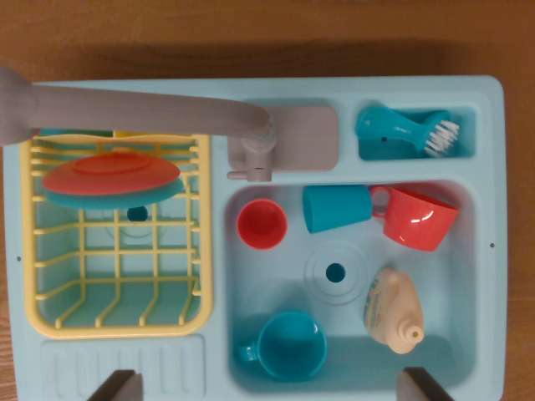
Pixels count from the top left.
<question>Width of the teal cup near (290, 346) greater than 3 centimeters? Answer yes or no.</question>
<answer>yes</answer>
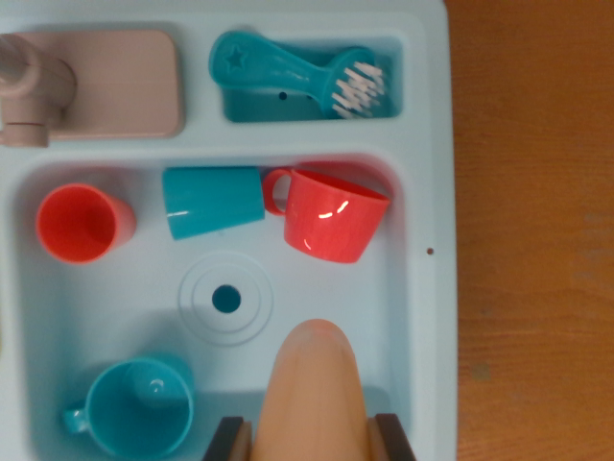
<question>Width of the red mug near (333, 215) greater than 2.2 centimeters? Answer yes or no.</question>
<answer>yes</answer>
